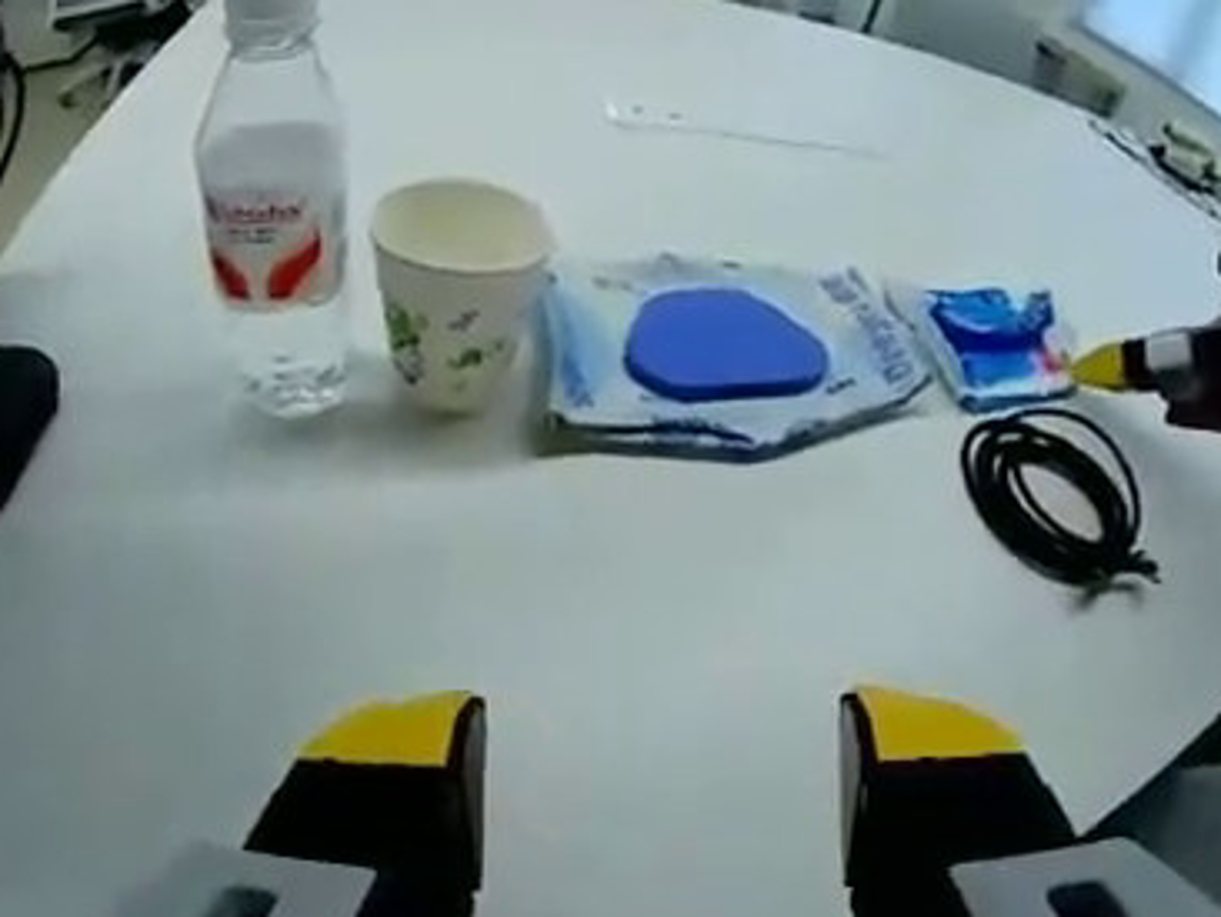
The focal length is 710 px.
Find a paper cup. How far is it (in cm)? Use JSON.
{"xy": [462, 245], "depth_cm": 26.3}
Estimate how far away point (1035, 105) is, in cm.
122.3
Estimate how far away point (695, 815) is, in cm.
19.3
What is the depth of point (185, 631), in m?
0.188
